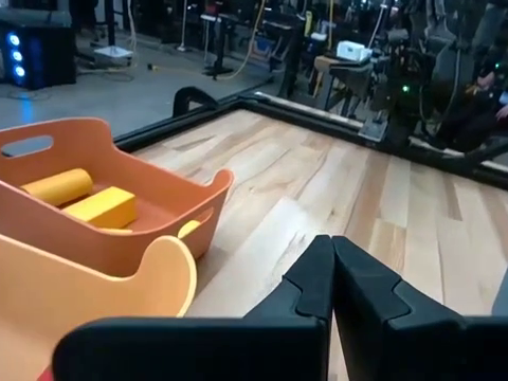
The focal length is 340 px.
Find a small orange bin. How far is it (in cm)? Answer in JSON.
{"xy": [178, 201], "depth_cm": 36.9}
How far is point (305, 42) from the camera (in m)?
4.05
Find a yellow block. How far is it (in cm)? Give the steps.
Location: (60, 188)
Edges: (54, 176), (63, 203)
Size in pixels = √((63 − 54)² + (203 − 176)²) = 28 px
Physical size ≈ 2.9 cm
Depth = focal length × physical size / size in pixels = 340 × 2.9 / 28 = 35.2 cm
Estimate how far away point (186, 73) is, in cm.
438.6
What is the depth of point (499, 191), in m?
0.69
